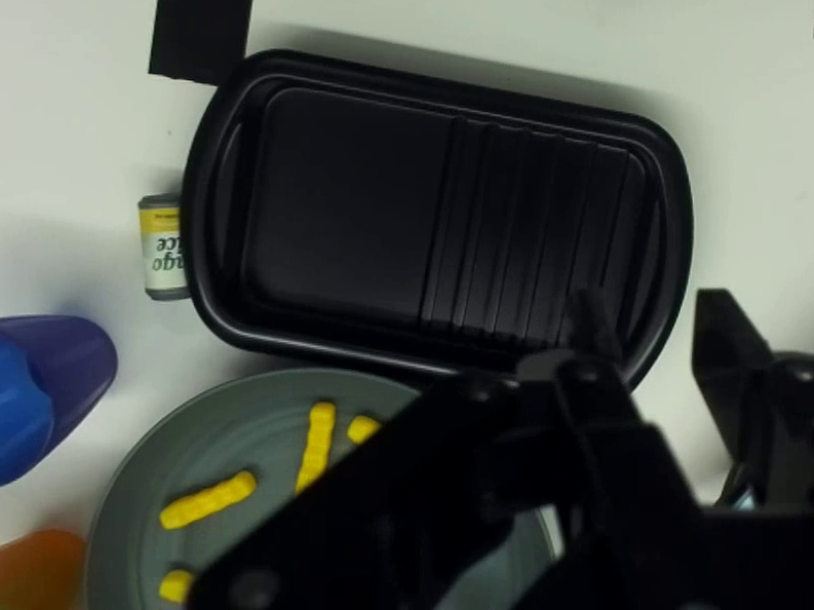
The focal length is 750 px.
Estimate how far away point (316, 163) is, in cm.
40.9
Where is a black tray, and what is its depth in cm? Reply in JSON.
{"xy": [413, 202], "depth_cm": 41.0}
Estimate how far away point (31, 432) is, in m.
0.40
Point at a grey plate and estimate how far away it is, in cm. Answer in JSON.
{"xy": [235, 431], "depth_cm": 41.8}
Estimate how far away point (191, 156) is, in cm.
38.3
